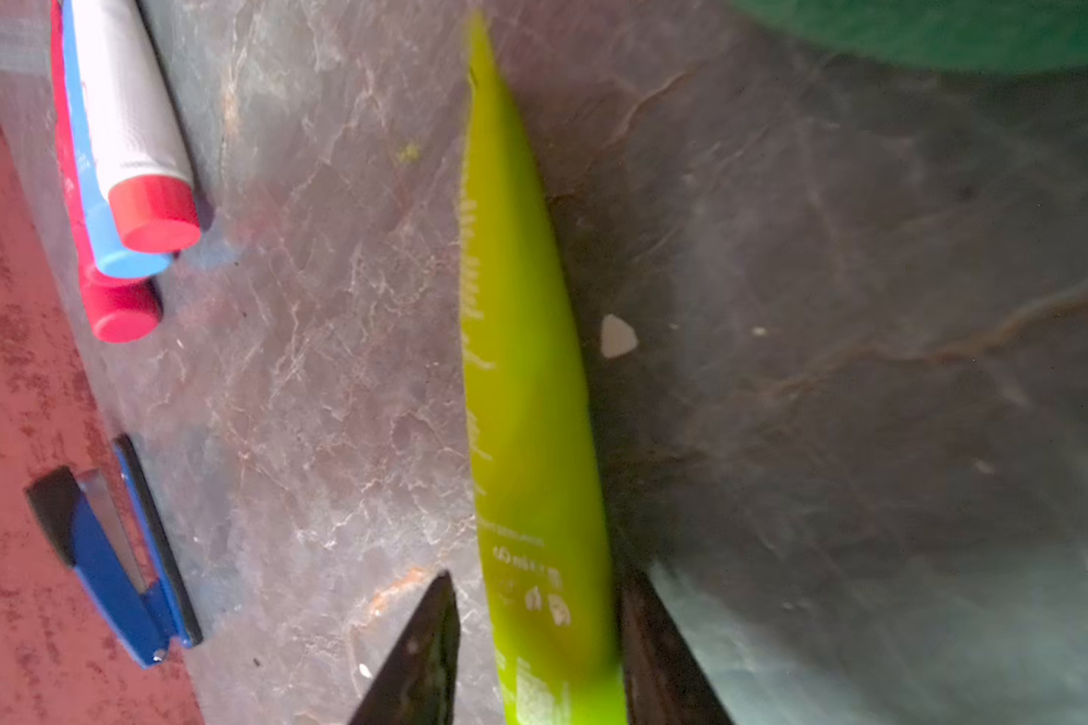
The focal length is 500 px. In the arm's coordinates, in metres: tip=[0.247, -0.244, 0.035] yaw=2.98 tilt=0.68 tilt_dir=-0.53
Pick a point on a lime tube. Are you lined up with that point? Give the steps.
Lime tube: pixel (545, 554)
Going straight down, the gripper lands at: (539, 598)
Gap right in the picture ≈ 0.002 m
Gap up in the picture ≈ 0.011 m
Picture right, in the arm's axes = (cos(yaw), sin(yaw)) = (cos(2.98), sin(2.98)) = (-0.987, 0.161)
Picture up, in the arm's axes = (-sin(yaw), cos(yaw)) = (-0.161, -0.987)
Move = gap right × picture right + gap up × picture up = 0.002 × (-0.987, 0.161) + 0.011 × (-0.161, -0.987) = (-0.004, -0.011) m
New position = tip + move = (0.247, -0.244) + (-0.004, -0.011) = (0.243, -0.255) m
Length of the move = √((-0.004)² + (-0.011)²) = 0.012 m
Lined up (within 0.02 m)? 0.012 < 0.02, so yes
